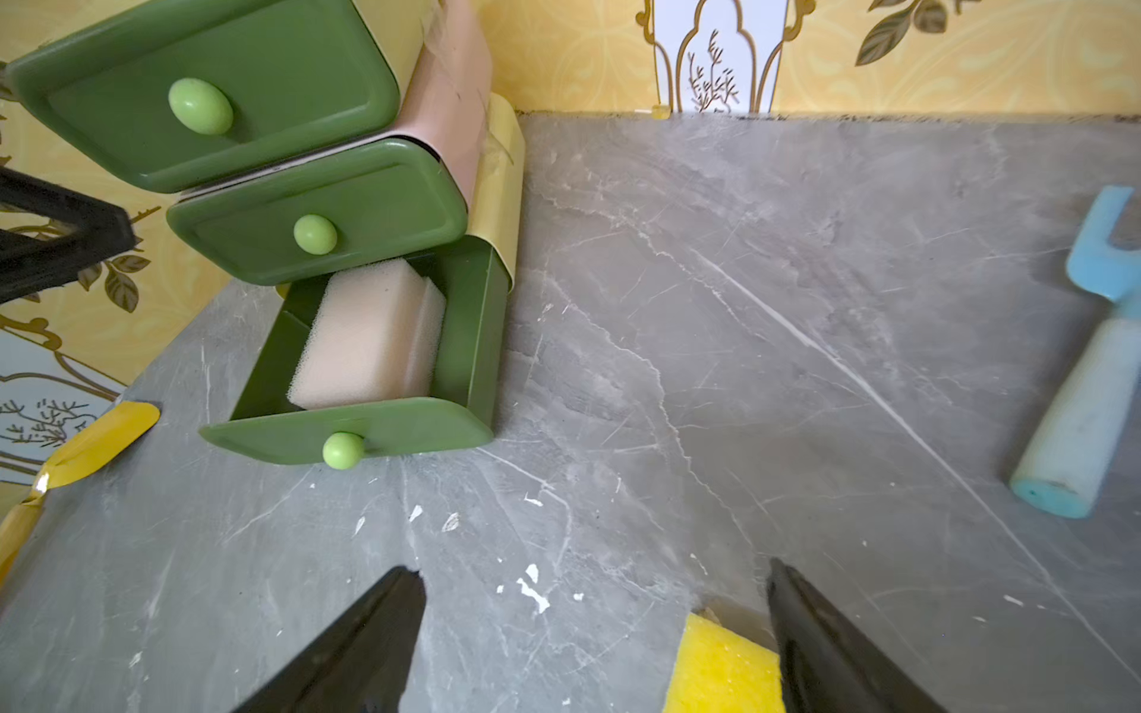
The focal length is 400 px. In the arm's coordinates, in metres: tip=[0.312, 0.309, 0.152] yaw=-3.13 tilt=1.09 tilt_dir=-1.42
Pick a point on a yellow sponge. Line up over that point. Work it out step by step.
Yellow sponge: at (722, 672)
Going straight down, the gripper lands at: (655, 627)
Error right in the picture ≈ 0.031 m
Error up in the picture ≈ -0.016 m
Picture right, in the arm's axes = (cos(yaw), sin(yaw)) = (cos(-3.13), sin(-3.13)) = (-1.000, -0.012)
Picture up, in the arm's axes = (-sin(yaw), cos(yaw)) = (0.012, -1.000)
Move = error right × picture right + error up × picture up = 0.031 × (-1.000, -0.012) + (-0.016) × (0.012, -1.000) = (-0.031, 0.016) m
Goal = tip + move = (0.312, 0.309) + (-0.031, 0.016) = (0.281, 0.325) m
Length of the move = √((-0.031)² + 0.016²) = 0.035 m
Lined up to begin with (within 0.02 m)? 0.035 ≥ 0.02, so no
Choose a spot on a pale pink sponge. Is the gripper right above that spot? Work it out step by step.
Pale pink sponge: at (364, 339)
Going straight down, the gripper lands at: (655, 627)
Error right in the picture ≈ -0.186 m
Error up in the picture ≈ 0.162 m
Picture right, in the arm's axes = (cos(yaw), sin(yaw)) = (cos(-3.13), sin(-3.13)) = (-1.000, -0.012)
Picture up, in the arm's axes = (-sin(yaw), cos(yaw)) = (0.012, -1.000)
Move = error right × picture right + error up × picture up = -0.186 × (-1.000, -0.012) + 0.162 × (0.012, -1.000) = (0.188, -0.160) m
Goal = tip + move = (0.312, 0.309) + (0.188, -0.160) = (0.500, 0.149) m
Length of the move = √(0.188² + (-0.160)²) = 0.247 m
Lined up (within 0.02 m)? 0.247 ≥ 0.02, so no
